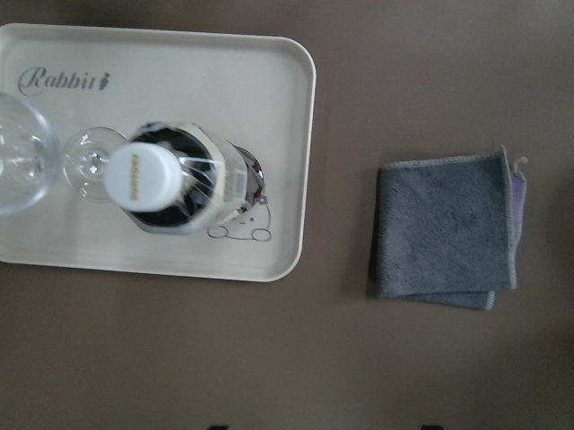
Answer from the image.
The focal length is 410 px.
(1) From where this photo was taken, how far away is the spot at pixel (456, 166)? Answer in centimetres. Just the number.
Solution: 37.5
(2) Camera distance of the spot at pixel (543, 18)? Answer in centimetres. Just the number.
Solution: 36.9
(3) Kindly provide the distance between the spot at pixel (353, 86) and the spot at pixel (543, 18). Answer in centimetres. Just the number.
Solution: 17.8
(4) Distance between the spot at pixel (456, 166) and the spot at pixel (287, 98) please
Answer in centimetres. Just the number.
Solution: 16.6
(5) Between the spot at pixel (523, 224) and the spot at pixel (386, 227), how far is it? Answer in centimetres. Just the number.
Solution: 12.9
